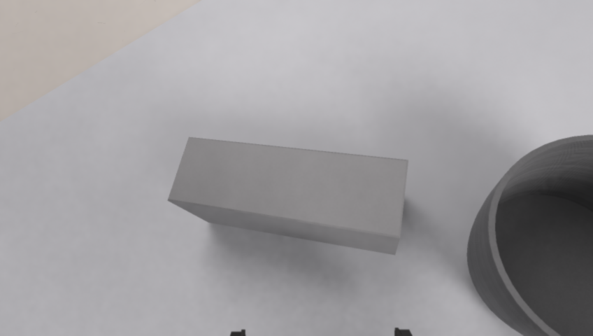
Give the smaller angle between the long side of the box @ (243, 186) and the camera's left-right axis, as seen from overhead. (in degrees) 12°
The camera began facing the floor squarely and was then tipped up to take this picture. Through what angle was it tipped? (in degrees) 25°
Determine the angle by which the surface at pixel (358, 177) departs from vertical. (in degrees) 90°
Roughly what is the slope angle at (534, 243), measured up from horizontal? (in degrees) 0°
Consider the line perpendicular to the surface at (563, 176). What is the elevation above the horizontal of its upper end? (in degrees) 6°
